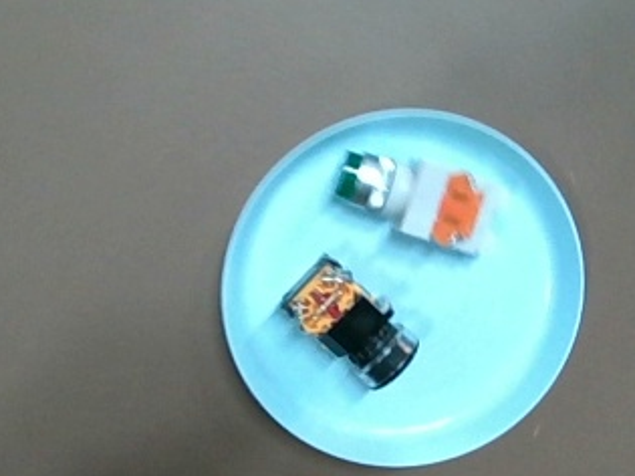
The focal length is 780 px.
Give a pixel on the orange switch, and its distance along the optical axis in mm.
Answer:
(351, 325), 379 mm

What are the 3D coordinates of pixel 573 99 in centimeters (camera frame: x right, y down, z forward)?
(12.9, -6.9, 40.0)

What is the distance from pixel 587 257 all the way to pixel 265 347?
0.18m

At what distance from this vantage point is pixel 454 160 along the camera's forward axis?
0.39m

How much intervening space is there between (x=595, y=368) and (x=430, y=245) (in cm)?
11.6

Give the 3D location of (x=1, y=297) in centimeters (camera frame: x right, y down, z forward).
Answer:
(-16.1, 3.0, 39.2)

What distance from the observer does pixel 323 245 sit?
400 mm

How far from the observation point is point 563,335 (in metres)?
0.41

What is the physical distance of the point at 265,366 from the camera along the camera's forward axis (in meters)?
0.41

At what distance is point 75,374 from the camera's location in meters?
0.40

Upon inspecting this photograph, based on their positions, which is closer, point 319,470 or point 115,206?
point 115,206

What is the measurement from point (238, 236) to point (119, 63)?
0.10 m

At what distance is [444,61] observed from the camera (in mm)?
393

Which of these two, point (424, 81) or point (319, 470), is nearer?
point (424, 81)

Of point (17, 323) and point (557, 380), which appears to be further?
point (557, 380)

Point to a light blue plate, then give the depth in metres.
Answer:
[509, 380], 0.414 metres

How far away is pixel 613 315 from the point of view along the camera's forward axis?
0.42m

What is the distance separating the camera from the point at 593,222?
410 mm

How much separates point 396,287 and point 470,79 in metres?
0.11
